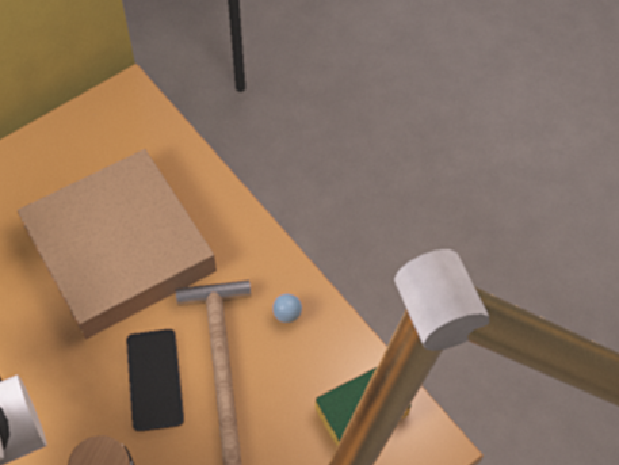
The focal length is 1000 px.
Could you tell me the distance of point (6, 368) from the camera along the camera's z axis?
1428mm

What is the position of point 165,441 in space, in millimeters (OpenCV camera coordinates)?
(-199, 289, 1373)

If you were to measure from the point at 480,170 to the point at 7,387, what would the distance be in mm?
1565

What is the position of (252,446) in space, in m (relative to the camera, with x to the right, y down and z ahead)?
(-0.078, 0.295, 1.371)

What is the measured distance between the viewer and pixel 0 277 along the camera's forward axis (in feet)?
4.94

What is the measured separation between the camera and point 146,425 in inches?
54.19

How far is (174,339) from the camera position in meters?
1.45

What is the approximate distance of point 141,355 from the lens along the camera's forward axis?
1431 millimetres

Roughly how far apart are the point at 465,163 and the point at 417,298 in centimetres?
173.3

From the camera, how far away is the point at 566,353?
84.2cm

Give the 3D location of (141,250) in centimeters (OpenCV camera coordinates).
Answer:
(-25.0, 2.6, 147.2)

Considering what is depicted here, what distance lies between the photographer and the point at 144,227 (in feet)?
4.90

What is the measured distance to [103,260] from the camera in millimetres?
1462

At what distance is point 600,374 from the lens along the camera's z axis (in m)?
0.86

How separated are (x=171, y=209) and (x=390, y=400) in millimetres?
678

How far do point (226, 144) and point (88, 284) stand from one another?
1.12m
